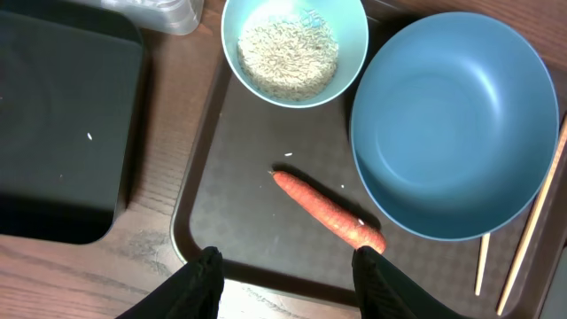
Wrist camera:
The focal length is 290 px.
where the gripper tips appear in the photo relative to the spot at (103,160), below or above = below
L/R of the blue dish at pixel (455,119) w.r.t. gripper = right
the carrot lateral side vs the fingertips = right
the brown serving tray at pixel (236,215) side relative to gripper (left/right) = left
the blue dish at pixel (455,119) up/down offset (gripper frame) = down 0.8 inches
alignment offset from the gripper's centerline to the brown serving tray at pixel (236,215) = left 1.9 inches, down 3.9 inches
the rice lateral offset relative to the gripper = right 0.1 inches
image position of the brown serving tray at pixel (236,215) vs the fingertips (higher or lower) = higher
